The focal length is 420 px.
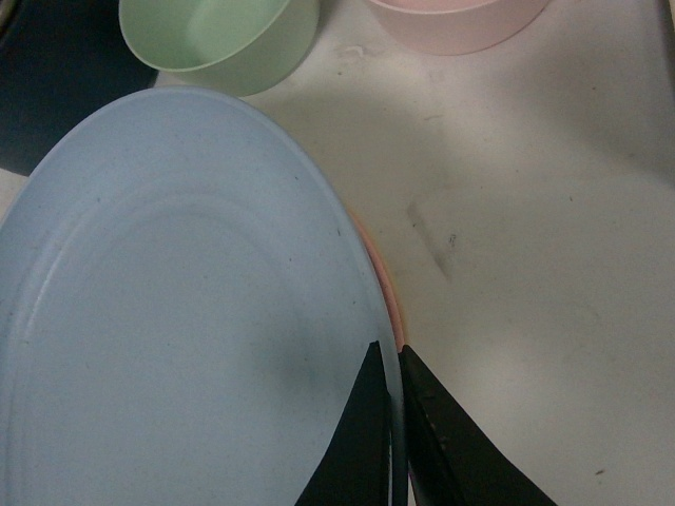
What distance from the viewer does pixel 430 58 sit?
22.0 centimetres

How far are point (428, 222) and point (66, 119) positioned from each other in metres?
0.22

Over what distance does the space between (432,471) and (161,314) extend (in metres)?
0.11

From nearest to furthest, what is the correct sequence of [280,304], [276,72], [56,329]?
[280,304], [56,329], [276,72]

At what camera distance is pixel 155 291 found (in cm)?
15.4

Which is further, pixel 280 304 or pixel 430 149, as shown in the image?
pixel 430 149

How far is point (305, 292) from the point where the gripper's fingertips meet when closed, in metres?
0.03

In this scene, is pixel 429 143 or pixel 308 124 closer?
pixel 429 143

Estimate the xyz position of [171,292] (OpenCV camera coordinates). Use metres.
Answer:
(-0.060, 0.012, 0.150)

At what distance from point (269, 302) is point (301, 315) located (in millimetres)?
12

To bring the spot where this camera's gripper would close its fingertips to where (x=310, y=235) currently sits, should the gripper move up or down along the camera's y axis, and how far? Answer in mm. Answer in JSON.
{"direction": "up", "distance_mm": 29}

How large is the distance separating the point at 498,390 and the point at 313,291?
0.343 feet

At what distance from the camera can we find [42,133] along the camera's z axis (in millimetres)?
238

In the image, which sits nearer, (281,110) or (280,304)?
(280,304)

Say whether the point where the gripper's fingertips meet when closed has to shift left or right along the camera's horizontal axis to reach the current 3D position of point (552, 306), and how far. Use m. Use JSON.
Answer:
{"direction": "right", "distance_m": 0.084}

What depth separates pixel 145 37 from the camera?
24.1cm

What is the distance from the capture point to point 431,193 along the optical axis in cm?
20.6

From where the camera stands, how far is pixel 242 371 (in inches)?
5.14

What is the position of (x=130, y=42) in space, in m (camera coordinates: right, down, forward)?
(-0.115, -0.120, 0.231)

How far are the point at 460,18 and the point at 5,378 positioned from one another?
0.25 m

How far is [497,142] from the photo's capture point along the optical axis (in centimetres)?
20.0

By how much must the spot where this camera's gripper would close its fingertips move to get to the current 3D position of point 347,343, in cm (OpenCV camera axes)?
(-0.5, 0.1, 1.8)

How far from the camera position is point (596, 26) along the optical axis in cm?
19.5

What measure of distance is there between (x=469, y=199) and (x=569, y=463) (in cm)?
11.8

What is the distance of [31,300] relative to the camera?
0.18 m

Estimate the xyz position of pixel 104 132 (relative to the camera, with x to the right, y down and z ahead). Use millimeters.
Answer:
(-92, -50, 164)

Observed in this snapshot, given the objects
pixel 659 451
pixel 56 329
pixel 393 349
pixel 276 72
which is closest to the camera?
pixel 393 349
